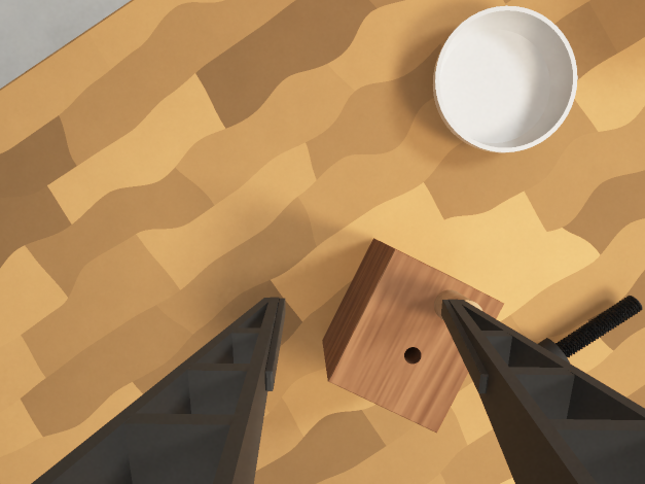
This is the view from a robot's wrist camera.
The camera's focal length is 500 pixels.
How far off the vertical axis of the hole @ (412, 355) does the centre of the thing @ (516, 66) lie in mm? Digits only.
164
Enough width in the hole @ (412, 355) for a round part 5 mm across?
yes
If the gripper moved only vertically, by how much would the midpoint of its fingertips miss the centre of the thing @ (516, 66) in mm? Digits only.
147
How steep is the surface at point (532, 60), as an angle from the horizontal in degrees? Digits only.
0
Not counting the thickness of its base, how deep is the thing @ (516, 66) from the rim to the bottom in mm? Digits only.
18
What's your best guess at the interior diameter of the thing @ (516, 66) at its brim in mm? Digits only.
81
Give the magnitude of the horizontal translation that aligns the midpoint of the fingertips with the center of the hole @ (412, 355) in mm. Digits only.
60
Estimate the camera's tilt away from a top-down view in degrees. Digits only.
5
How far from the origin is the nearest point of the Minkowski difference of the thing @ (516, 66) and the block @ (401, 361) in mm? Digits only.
77
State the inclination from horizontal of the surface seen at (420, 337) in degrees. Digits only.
0
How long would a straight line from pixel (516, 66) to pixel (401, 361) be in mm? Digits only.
201
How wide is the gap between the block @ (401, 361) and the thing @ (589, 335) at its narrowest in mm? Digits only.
63
